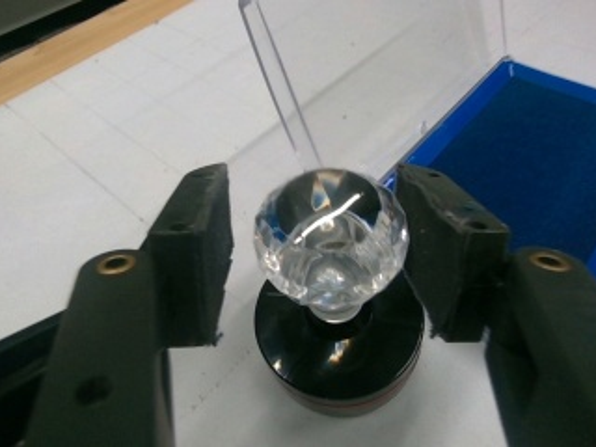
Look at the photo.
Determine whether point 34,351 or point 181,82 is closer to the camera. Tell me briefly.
Point 34,351 is closer.
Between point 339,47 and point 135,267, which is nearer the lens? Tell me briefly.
Closer: point 135,267
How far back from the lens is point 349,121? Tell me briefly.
215 millimeters from the camera.
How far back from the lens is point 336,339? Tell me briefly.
Approximately 119 millimeters.
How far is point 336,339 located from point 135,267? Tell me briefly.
approx 66 millimeters
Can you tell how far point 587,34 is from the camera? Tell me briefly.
Roughly 245 millimeters from the viewpoint.
